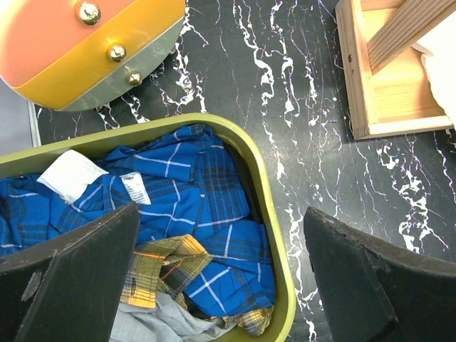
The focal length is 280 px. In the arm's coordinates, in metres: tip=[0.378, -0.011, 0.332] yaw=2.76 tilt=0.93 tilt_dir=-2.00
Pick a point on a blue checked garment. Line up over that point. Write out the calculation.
Blue checked garment: pixel (193, 193)
Spot straight below the gripper: (213, 197)
Gap right in the image: about -0.025 m
Gap up in the image: about 0.005 m
Image right, in the arm's axes = (cos(yaw), sin(yaw)) = (cos(2.76), sin(2.76)) = (-0.928, 0.372)
Image up, in the arm's axes = (-sin(yaw), cos(yaw)) = (-0.372, -0.928)
Move = gap right * image right + gap up * image up = -0.025 * (-0.928, 0.372) + 0.005 * (-0.372, -0.928) = (0.021, -0.014) m
Goal = tip + move = (0.378, -0.011) + (0.021, -0.014) = (0.399, -0.025) m
Distance to move = sqrt(0.021^2 + (-0.014)^2) = 0.025 m
Lined up before moving (within 0.02 m)? 0.025 >= 0.02, so no
